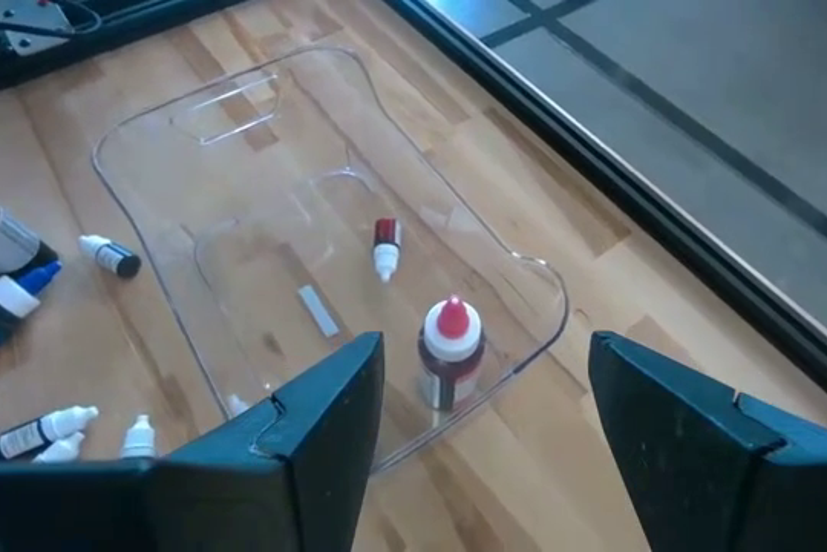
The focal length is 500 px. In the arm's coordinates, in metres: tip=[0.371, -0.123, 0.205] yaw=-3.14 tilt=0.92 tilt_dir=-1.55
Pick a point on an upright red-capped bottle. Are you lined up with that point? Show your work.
Upright red-capped bottle: pixel (449, 351)
Going straight down, the gripper lands at: (479, 501)
Error right in the image ≈ -0.015 m
Error up in the image ≈ 0.050 m
Image right, in the arm's axes = (cos(yaw), sin(yaw)) = (cos(-3.14), sin(-3.14)) = (-1.000, -0.002)
Image up, in the arm's axes = (-sin(yaw), cos(yaw)) = (0.002, -1.000)
Move = error right · image right + error up · image up = -0.015 · (-1.000, -0.002) + 0.050 · (0.002, -1.000) = (0.015, -0.050) m
Goal = tip + move = (0.371, -0.123) + (0.015, -0.050) = (0.386, -0.173) m
Length of the move = √(0.015² + (-0.050)²) = 0.052 m
Lined up (within 0.02 m)? 0.052 ≥ 0.02, so no
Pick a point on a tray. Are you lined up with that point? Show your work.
Tray: pixel (195, 184)
Going straight down, the gripper lands at: (479, 501)
Error right in the image ≈ -0.224 m
Error up in the image ≈ 0.230 m
Image right, in the arm's axes = (cos(yaw), sin(yaw)) = (cos(-3.14), sin(-3.14)) = (-1.000, -0.002)
Image up, in the arm's axes = (-sin(yaw), cos(yaw)) = (0.002, -1.000)
Move = error right · image right + error up · image up = -0.224 · (-1.000, -0.002) + 0.230 · (0.002, -1.000) = (0.224, -0.230) m
Goal = tip + move = (0.371, -0.123) + (0.224, -0.230) = (0.595, -0.353) m
Length of the move = √(0.224² + (-0.230)²) = 0.321 m
Lined up (within 0.02 m)? 0.321 ≥ 0.02, so no
